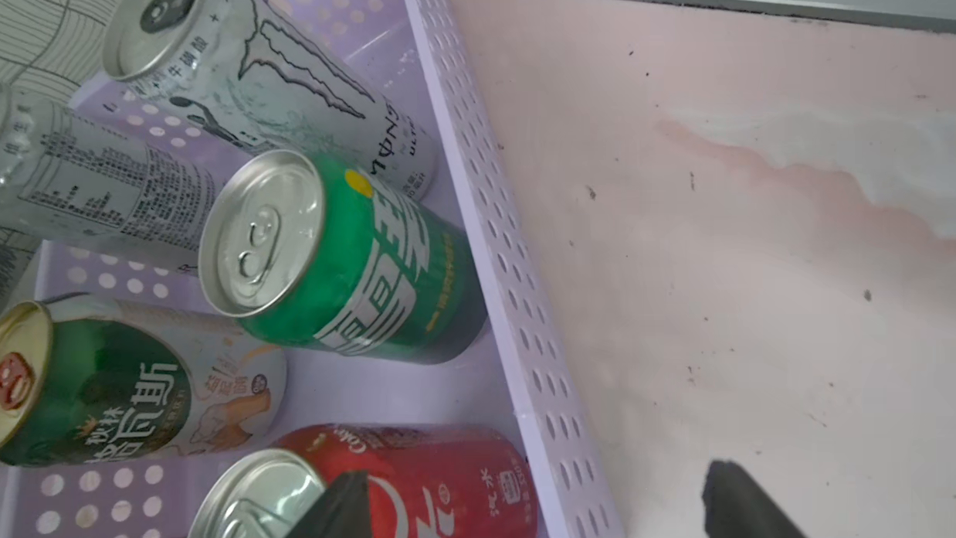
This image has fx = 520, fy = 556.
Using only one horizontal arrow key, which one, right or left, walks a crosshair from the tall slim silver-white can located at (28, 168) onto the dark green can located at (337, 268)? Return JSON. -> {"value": "right"}
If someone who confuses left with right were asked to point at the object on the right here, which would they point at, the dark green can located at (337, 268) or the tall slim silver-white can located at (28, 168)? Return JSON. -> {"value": "the tall slim silver-white can"}
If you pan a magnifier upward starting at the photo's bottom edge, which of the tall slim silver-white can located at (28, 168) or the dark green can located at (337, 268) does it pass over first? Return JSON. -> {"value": "the dark green can"}
